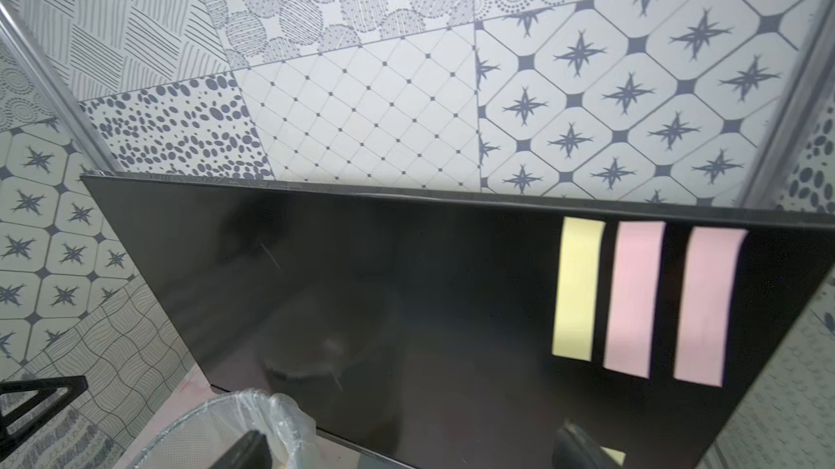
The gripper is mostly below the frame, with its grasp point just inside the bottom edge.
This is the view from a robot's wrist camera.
The yellow strip at x=581, y=233 — how much sideways and how much up or down to line up?
(A) 3.8 in to the left / 0.7 in up
(B) 3.8 in to the right / 0.7 in up
Answer:
B
How far sideways must you move the gripper to be aligned with the loose-looking pink strip at x=714, y=247?
(A) 5.9 in to the right
(B) 5.9 in to the left
Answer:
A
Could you estimate how far the yellow strip at x=581, y=233 is from the camera?
(A) 1.7 in
(B) 3.5 in
(C) 7.1 in
Answer:
C
